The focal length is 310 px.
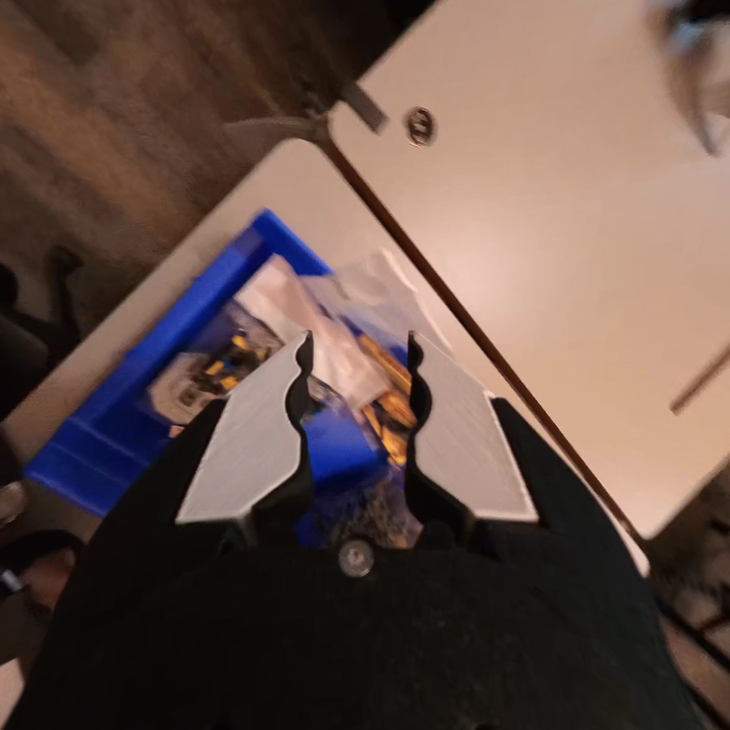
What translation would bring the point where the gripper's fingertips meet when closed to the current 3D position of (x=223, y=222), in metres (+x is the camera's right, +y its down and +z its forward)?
(-0.121, -0.108, 0.109)

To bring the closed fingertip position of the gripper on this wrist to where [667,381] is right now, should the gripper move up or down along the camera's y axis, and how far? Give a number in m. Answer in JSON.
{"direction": "down", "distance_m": 0.038}

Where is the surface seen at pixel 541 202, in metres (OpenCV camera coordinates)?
(0.200, -0.183, 0.345)

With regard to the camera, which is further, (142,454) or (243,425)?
(142,454)

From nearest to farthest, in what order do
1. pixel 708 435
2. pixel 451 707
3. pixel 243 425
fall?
pixel 451 707 < pixel 243 425 < pixel 708 435

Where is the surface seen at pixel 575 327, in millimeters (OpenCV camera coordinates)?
(268, -47, 389)

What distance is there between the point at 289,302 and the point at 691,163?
1.725ft

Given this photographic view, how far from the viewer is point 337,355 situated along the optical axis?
24.3 cm

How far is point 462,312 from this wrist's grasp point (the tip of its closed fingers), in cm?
23.8

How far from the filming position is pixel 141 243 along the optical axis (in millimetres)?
839

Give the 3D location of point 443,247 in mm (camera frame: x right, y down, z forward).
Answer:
(84, -127, 331)

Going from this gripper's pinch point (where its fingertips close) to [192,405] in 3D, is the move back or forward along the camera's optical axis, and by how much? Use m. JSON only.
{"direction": "forward", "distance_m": 0.098}

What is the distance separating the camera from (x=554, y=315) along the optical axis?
378 mm

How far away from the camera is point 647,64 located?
339 mm

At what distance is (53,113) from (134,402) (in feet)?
3.204

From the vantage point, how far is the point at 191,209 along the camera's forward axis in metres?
0.850

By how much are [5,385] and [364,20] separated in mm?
1173

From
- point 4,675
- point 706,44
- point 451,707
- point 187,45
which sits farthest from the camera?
point 187,45

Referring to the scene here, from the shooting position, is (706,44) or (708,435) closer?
(706,44)

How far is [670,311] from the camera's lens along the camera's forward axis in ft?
1.375

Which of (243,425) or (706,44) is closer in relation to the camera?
(243,425)

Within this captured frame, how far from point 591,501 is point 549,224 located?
1.253 feet

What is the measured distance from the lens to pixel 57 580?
21.1 centimetres

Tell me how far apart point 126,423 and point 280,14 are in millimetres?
1117

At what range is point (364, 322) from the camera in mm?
189

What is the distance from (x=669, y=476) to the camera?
1.596ft

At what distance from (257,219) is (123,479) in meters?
0.204
